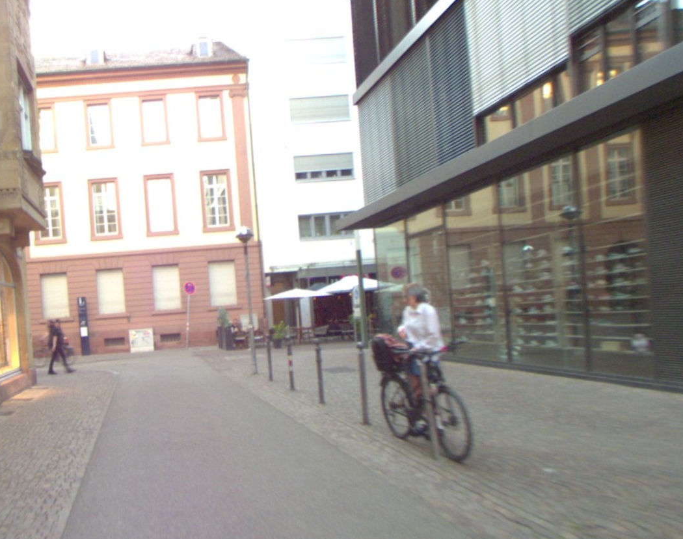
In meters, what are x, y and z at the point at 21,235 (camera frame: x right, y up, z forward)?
(-7.32, 0.89, 12.38)

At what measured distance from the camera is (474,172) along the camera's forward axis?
12279 mm

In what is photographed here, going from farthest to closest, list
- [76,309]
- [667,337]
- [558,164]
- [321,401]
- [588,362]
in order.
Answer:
[76,309] > [588,362] > [558,164] > [321,401] > [667,337]

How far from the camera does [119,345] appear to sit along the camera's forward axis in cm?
2670

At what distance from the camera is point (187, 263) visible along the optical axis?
27882 mm

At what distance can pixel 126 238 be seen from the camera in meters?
27.1

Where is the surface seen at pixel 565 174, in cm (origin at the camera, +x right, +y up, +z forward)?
(345, 153, 1191)

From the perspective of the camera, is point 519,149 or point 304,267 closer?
point 519,149

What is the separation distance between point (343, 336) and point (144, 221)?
10.8m

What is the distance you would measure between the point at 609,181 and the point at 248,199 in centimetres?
2046

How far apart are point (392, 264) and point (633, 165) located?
2073cm

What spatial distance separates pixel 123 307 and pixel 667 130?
2278 centimetres

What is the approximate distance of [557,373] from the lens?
38.3 ft

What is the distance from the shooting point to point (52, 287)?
2590cm

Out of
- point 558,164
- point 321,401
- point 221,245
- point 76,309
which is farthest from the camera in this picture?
point 221,245

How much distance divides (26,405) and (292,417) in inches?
223

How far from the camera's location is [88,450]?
6881 millimetres

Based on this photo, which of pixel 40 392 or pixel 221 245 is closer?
pixel 40 392

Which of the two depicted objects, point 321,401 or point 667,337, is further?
point 321,401

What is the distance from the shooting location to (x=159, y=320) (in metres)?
27.4

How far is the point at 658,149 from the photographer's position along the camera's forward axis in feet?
31.7

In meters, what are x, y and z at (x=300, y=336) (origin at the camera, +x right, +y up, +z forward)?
(-2.00, -2.93, 26.67)

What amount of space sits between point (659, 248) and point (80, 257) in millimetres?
23174
